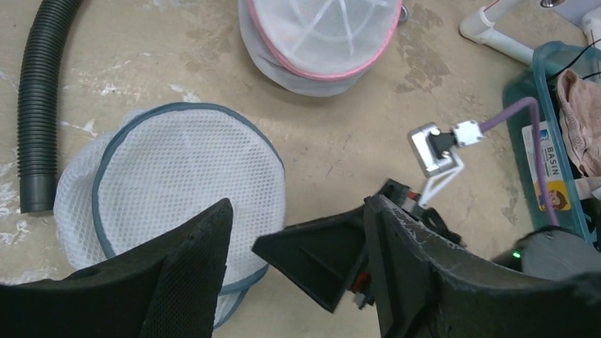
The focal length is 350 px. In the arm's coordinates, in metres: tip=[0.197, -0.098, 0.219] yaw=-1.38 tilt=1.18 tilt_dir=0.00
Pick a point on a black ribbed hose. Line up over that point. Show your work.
Black ribbed hose: at (44, 84)
Going straight down, the gripper lands at: (217, 231)
Offset right in the image ≈ -0.151 m
Offset up in the image ≈ 0.110 m
Image right, in the arm's axes = (cos(yaw), sin(yaw)) = (cos(-1.38), sin(-1.38)) = (0.190, -0.982)
Image up, in the arm's axes = (-sin(yaw), cos(yaw)) = (0.982, 0.190)
Move = offset right * image right + offset up * image up = -0.151 * (0.190, -0.982) + 0.110 * (0.982, 0.190) = (0.079, 0.169) m
Target = tip + move = (0.197, -0.098) + (0.079, 0.169) = (0.276, 0.071) m
Length of the move = sqrt(0.079^2 + 0.169^2) = 0.187 m
Lined up to begin with (within 0.02 m)? 0.187 >= 0.02, so no
